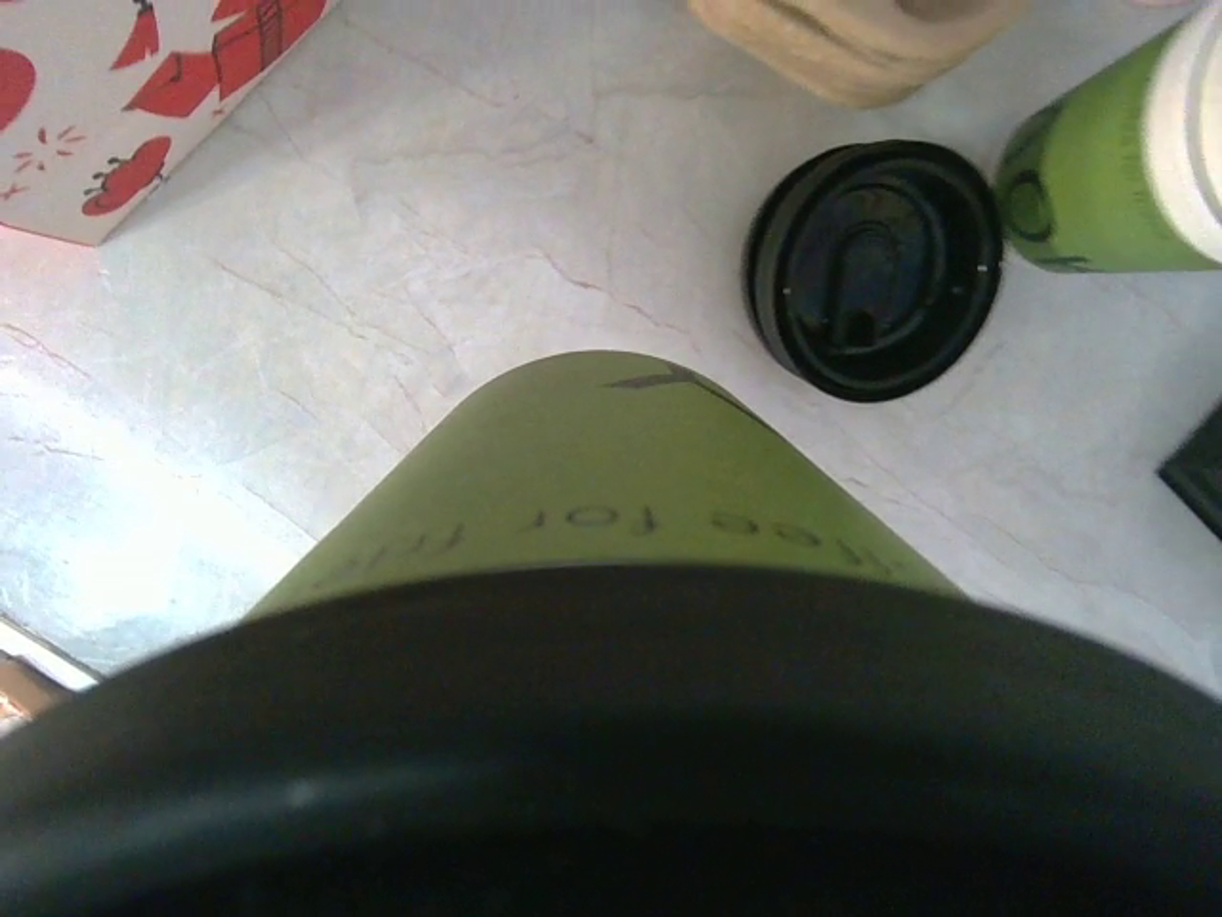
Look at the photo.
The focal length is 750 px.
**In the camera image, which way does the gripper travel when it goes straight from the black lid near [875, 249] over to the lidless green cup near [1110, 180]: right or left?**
Right.

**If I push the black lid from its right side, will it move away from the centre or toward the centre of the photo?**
Toward the centre.

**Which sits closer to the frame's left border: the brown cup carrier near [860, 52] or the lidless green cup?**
The brown cup carrier.

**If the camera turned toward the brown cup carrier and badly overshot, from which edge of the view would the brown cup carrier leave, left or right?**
Left.

